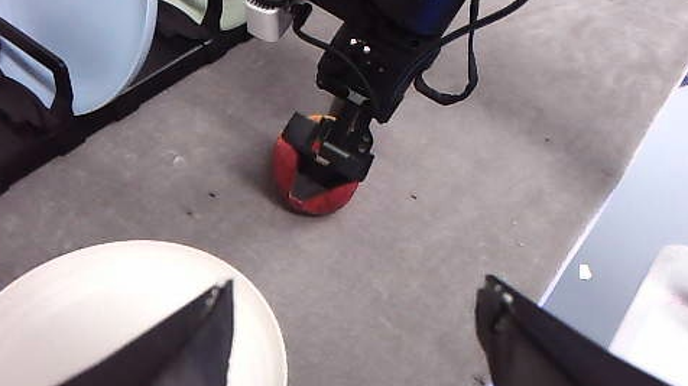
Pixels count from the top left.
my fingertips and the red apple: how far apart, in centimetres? 37.0 centimetres
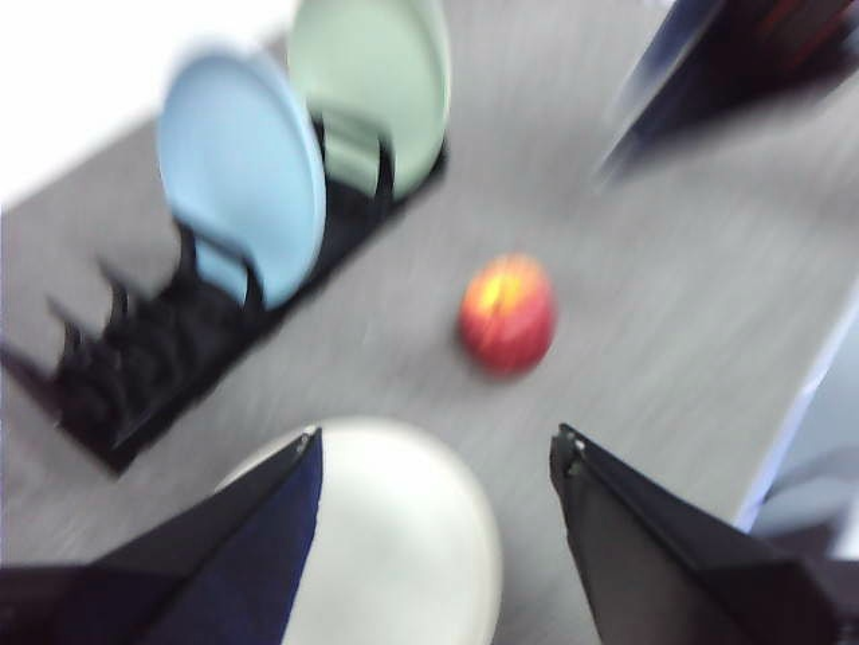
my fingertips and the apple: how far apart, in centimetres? 29.7 centimetres
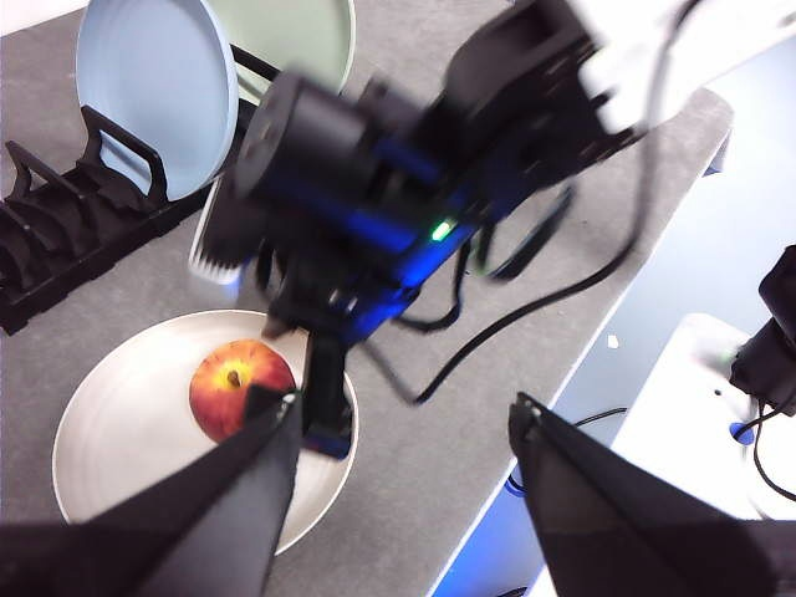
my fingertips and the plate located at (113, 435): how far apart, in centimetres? 34.8 centimetres
